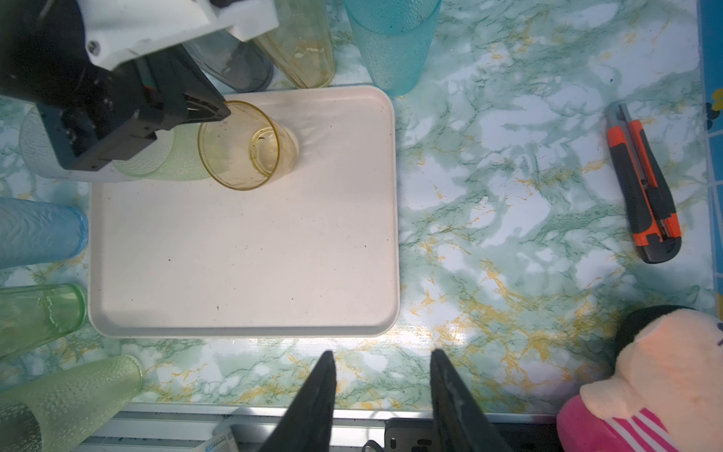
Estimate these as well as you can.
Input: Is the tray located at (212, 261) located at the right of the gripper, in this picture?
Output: No.
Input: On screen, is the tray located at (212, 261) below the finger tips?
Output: No.
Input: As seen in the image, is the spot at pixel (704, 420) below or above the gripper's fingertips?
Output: Below.
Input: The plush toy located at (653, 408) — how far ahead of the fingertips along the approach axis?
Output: Roughly 6.0 centimeters.
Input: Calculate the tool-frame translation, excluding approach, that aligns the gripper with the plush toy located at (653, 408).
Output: 23.5 centimeters right / 14.7 centimeters down.
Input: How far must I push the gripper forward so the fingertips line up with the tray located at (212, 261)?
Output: Roughly 19.6 centimeters.
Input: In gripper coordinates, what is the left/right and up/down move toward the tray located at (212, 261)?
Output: 20.5 centimeters left / 9.5 centimeters down.
